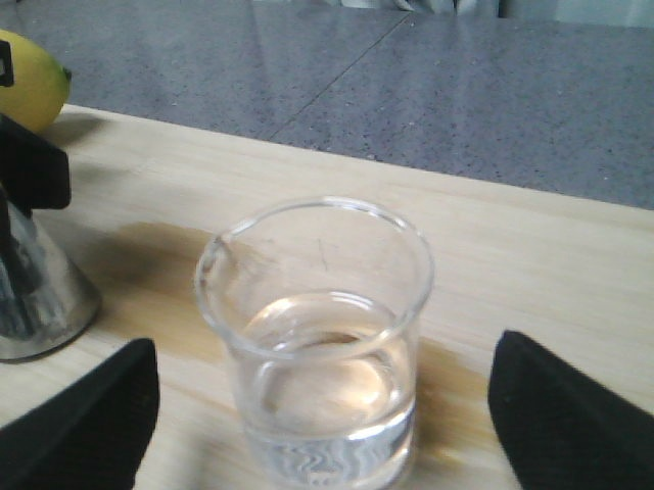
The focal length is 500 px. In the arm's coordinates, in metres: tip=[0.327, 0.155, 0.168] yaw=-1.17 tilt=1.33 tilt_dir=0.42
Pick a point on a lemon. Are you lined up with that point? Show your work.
Lemon: pixel (33, 101)
Going straight down, the gripper lands at: (333, 370)
Offset right in the picture ≈ -0.152 m
Offset up in the picture ≈ 0.182 m
Picture right, in the arm's axes = (cos(yaw), sin(yaw)) = (cos(-1.17), sin(-1.17)) = (0.390, -0.921)
Picture up, in the arm's axes = (-sin(yaw), cos(yaw)) = (0.921, 0.390)
Move = offset right × picture right + offset up × picture up = -0.152 × (0.390, -0.921) + 0.182 × (0.921, 0.390) = (0.108, 0.211) m
Goal = tip + move = (0.327, 0.155) + (0.108, 0.211) = (0.435, 0.366) m
Distance to move = √(0.108² + 0.211²) = 0.237 m
Lined up (within 0.02 m)? 0.237 ≥ 0.02, so no
